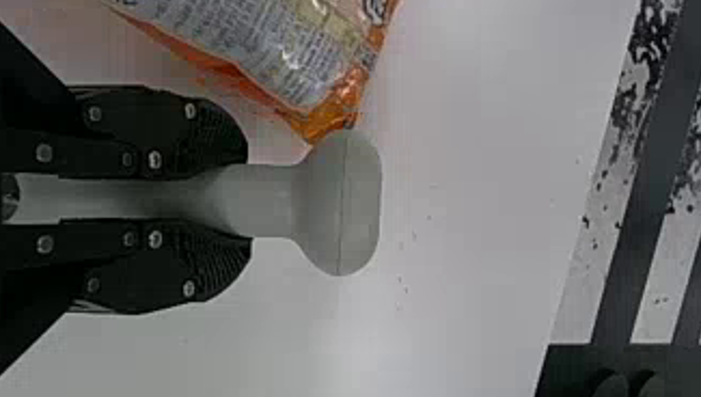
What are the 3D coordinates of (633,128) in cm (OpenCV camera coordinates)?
(111.2, -27.7, 174.2)

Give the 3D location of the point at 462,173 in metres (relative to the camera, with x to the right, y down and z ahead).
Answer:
(0.094, -0.021, 0.387)

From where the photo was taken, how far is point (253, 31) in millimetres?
231

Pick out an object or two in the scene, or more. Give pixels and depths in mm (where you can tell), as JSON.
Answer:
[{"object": "snack bag", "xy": [236, 22], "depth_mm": 226}, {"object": "scanner", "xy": [346, 203]}]

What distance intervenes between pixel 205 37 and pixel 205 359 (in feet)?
0.655

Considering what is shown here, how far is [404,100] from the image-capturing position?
0.347 m

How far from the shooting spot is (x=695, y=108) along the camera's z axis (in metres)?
1.945

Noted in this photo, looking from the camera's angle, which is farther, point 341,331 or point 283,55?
point 341,331

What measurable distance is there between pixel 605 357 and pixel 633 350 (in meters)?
0.227

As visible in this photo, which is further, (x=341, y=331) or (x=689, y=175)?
(x=689, y=175)

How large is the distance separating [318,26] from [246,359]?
22.0 centimetres

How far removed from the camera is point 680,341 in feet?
7.428

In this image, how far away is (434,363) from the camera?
408 millimetres

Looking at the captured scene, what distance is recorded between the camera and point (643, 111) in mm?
1761

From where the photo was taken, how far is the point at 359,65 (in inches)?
10.85

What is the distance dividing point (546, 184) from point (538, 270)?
8.7cm

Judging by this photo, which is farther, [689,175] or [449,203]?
[689,175]

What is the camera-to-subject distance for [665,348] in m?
2.196
